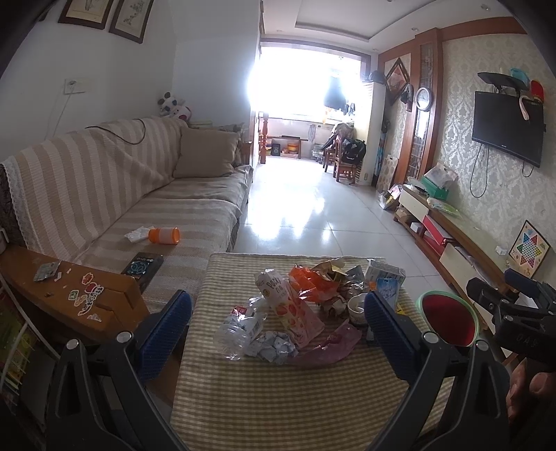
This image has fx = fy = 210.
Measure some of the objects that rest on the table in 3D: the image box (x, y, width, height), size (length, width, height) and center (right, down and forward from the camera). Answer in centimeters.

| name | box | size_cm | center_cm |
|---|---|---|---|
| pink plastic wrapper | [288, 319, 74, 48] | [13.8, 4.9, 3.5] | [9.0, 22.6, 32.8] |

